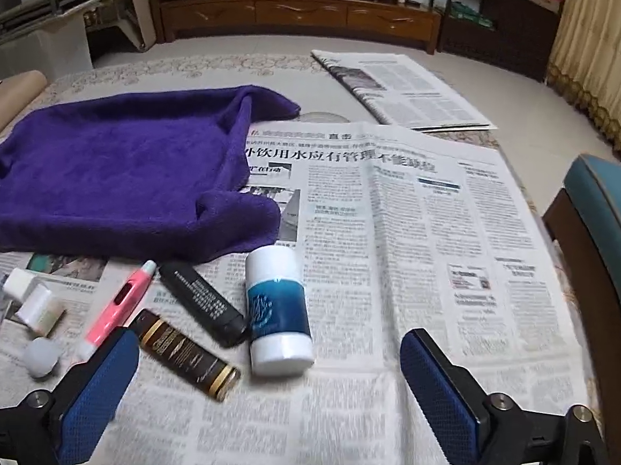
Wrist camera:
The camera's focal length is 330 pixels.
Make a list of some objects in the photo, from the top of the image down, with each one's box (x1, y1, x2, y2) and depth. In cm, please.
newspaper: [311, 50, 495, 132], 42.3 cm
round white cap: [245, 245, 302, 288], 20.1 cm
white and blue bottle: [245, 245, 315, 377], 16.9 cm
pink pen: [77, 261, 157, 362], 20.2 cm
small white bottle: [3, 268, 65, 337], 18.9 cm
round white cap: [2, 268, 36, 303], 19.8 cm
dark brown tube: [129, 309, 241, 402], 18.2 cm
round white cap: [250, 332, 315, 377], 16.6 cm
round white cap: [23, 337, 62, 378], 17.2 cm

